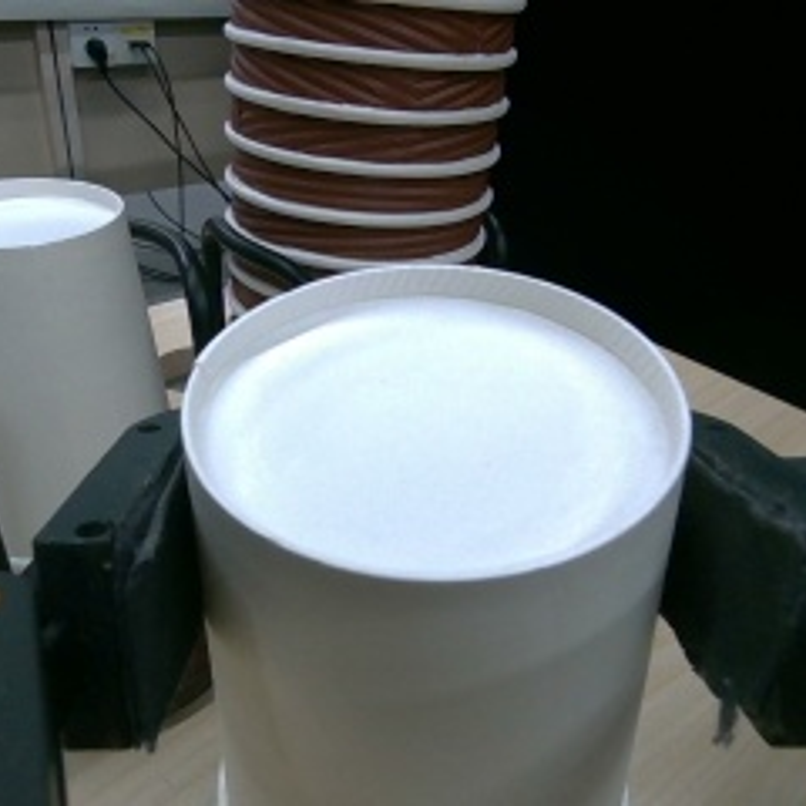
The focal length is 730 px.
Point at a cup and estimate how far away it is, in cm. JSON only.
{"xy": [438, 421], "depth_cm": 8.7}
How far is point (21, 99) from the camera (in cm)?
136.8
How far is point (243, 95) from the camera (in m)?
0.21
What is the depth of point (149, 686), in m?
0.07
